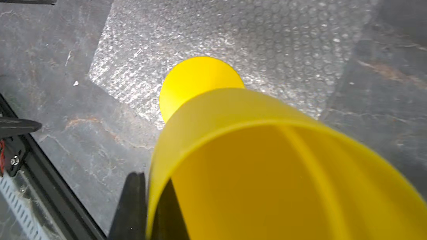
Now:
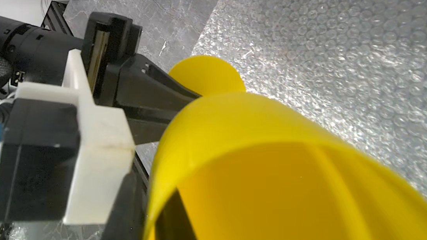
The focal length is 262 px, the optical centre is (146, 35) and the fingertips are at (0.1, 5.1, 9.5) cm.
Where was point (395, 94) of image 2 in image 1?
[235, 66]
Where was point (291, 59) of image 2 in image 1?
[169, 51]
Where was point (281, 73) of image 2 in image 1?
[163, 64]
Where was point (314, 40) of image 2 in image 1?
[183, 34]
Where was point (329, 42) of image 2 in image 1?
[192, 34]
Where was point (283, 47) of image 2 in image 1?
[162, 43]
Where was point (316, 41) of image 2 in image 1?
[184, 34]
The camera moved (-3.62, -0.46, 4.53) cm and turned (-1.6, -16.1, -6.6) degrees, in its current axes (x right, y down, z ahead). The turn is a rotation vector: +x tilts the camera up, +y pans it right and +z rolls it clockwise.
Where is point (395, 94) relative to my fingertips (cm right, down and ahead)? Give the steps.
Match in image 1: (235, 66)
Lens distortion: small
Corrected for the turn = (235, 66) rotated by (1.6, 16.1, 6.6) degrees = (323, 79)
Shift in x = 323 - 395 = -72 px
Pixels from centre = 323 - 146 = 177 px
Depth = (focal length * move right - pixels from centre * move ahead) / shift = (262 * (-3.62) - 177 * 4.53) / (-72) = (-948.44 - 801.81) / (-72) = -1750.25 / (-72) = 24.3 cm
Right of the camera ≈ 23.2 cm
Down from the camera ≈ 5.1 cm
From the fingertips = (right, down, depth) - fingertips = (23.2, 5.1, 24.3) - (0.1, 5.1, 9.5) = (23.1, 0.0, 14.8) cm
Would closing now pinch that exact spot? no
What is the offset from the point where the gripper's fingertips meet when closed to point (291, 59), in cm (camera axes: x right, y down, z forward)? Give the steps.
Match in image 1: (169, 51)
Lens distortion: small
Corrected for the turn = (169, 51) rotated by (1.6, 16.1, 6.6) degrees = (245, 52)
Shift in x = 245 - 291 = -46 px
Pixels from centre = 245 - 146 = 99 px
Depth = (focal length * move right - pixels from centre * move ahead) / shift = (262 * (-3.62) - 99 * 4.53) / (-46) = (-948.44 - 448.47) / (-46) = -1396.91 / (-46) = 30.4 cm
Right of the camera ≈ 16.8 cm
Down from the camera ≈ 2.6 cm
From the fingertips = (right, down, depth) - fingertips = (16.8, 2.6, 30.4) - (0.1, 5.1, 9.5) = (16.7, -2.5, 20.9) cm
Would closing now pinch that exact spot? no
